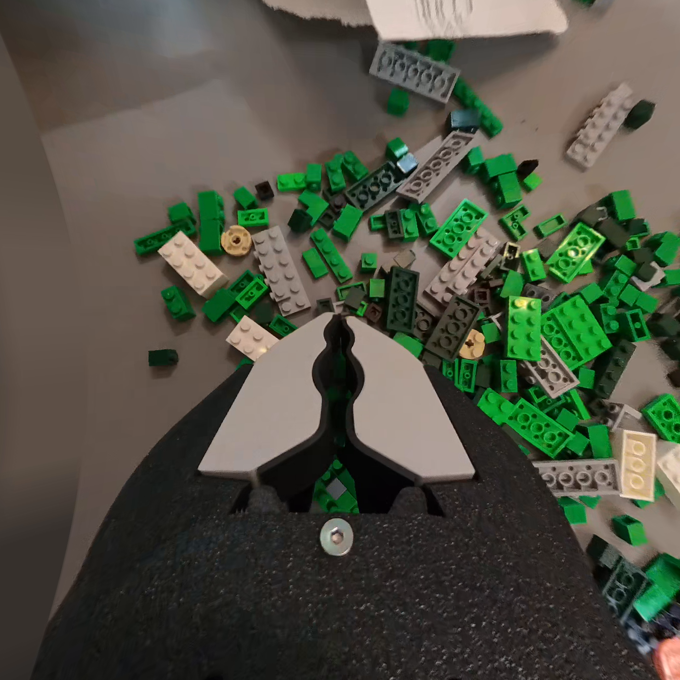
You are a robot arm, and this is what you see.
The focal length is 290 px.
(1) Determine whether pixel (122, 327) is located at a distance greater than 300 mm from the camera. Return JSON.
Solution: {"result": false}
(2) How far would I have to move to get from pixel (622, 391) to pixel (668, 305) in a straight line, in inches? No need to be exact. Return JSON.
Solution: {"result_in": 2}
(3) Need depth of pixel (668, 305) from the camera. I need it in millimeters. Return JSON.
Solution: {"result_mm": 156}
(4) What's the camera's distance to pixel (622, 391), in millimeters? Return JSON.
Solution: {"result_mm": 154}
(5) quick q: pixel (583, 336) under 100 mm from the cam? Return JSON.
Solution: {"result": false}
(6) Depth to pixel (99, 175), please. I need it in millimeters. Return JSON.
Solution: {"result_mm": 160}
